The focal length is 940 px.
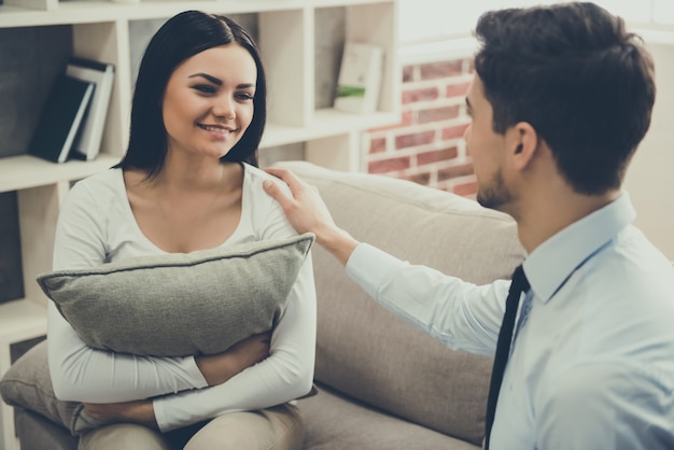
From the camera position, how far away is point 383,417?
2.07 metres

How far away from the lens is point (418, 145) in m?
3.83

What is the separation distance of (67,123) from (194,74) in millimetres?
906

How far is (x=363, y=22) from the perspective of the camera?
11.1 feet

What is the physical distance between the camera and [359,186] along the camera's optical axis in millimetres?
2336

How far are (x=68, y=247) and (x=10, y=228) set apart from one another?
1119 mm

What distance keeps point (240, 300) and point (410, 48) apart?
2.30m

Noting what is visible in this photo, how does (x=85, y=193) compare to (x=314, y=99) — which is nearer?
(x=85, y=193)

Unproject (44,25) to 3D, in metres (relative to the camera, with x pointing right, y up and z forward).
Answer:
(-0.84, 0.58, 2.71)

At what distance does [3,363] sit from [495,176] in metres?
1.72

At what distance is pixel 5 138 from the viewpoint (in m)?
2.75

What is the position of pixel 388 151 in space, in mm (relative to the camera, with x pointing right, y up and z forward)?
(203, 293, 3734)

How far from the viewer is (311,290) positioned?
1890 mm

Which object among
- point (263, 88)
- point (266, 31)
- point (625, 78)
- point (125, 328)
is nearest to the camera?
point (625, 78)

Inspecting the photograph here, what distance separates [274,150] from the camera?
11.1 ft

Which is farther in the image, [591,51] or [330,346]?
[330,346]

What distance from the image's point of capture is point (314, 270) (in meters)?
2.25

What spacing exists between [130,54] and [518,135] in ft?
6.31

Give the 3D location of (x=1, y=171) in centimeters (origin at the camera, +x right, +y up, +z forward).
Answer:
(-91, 15, 257)

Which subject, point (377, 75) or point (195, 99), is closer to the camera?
point (195, 99)

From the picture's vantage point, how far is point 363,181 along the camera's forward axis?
237 cm

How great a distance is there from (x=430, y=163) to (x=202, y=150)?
2089 mm

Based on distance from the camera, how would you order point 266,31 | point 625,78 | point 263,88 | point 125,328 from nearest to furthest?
point 625,78 < point 125,328 < point 263,88 < point 266,31
